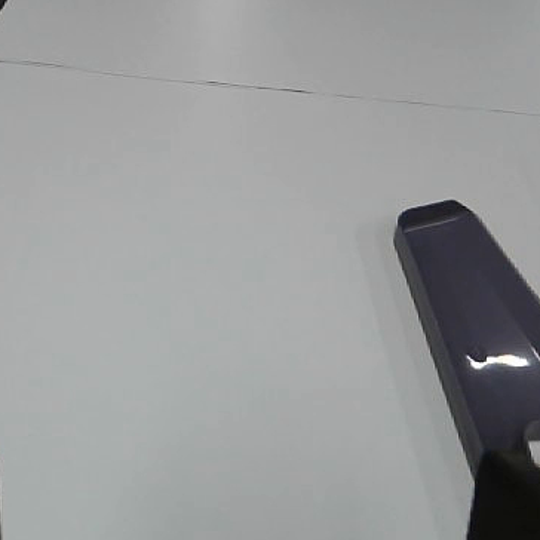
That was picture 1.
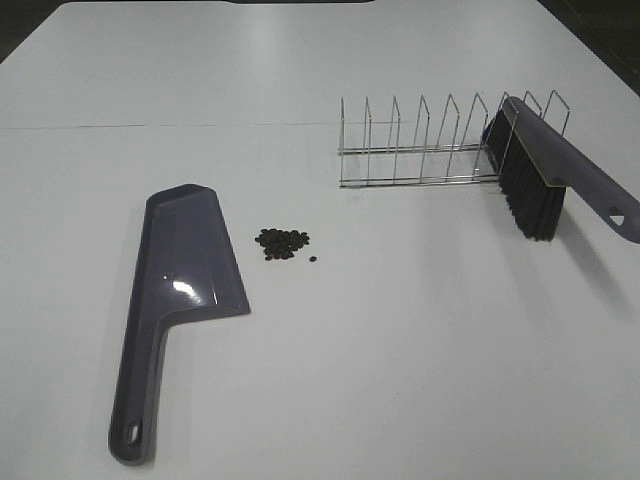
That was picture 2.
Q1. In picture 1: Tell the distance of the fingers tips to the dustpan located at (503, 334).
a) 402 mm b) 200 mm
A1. a)

